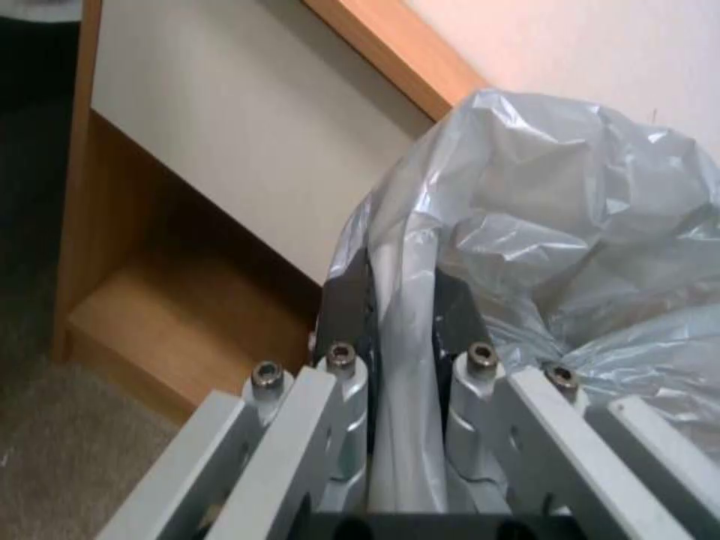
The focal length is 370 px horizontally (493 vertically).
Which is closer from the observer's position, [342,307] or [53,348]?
[342,307]

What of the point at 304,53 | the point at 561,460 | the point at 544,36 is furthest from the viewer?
the point at 544,36

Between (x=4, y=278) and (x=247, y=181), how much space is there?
15.45 inches

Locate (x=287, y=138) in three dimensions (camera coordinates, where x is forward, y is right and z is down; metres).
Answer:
(0.273, -0.054, -0.074)

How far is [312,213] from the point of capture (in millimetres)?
296

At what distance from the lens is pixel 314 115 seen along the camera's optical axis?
0.263 metres

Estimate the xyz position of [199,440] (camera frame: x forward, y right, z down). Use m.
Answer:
(0.071, -0.031, 0.025)

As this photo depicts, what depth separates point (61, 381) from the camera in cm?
43.2

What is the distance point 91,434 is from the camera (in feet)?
1.381

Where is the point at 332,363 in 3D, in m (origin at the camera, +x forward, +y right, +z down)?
(0.092, -0.007, 0.018)

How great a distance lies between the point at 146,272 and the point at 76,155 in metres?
0.203

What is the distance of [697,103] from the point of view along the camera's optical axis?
0.500 m

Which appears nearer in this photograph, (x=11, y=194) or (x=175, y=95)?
(x=175, y=95)

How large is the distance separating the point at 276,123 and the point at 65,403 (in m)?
0.379

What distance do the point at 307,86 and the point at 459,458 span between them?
21.7 centimetres

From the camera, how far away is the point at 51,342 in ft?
1.468

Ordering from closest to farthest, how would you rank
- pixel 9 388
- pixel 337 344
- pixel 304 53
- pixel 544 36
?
pixel 337 344, pixel 304 53, pixel 9 388, pixel 544 36

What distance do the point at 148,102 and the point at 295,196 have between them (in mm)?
125

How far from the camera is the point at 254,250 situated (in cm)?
63.5

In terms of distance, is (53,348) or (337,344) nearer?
(337,344)

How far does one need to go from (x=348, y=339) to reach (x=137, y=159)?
15.29 inches

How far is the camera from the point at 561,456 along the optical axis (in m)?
0.065

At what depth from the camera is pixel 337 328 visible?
0.105 metres
